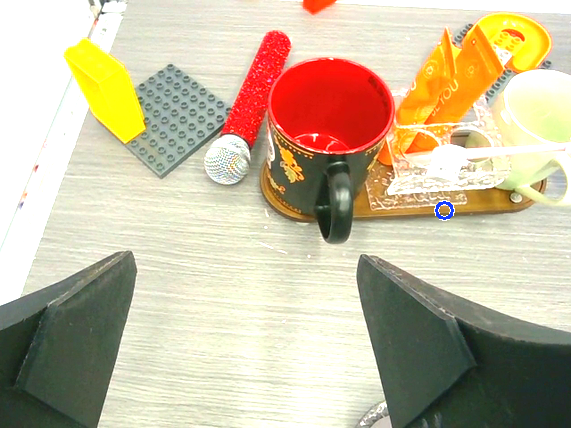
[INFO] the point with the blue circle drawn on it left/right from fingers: Right: 0.203 m
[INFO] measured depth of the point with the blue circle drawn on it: 0.397 m
